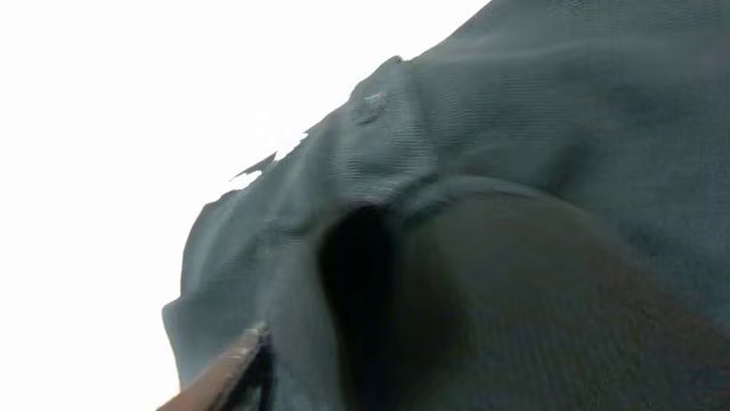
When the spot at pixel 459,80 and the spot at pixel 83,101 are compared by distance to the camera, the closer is the spot at pixel 459,80.
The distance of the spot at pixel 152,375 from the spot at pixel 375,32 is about 223 mm.
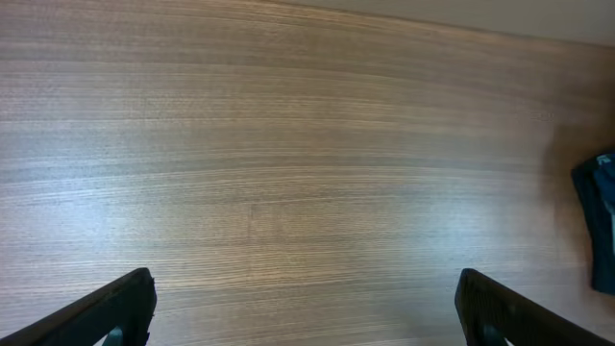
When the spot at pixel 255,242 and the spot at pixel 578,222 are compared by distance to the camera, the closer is the spot at pixel 255,242.
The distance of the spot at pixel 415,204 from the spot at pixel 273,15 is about 332 mm.
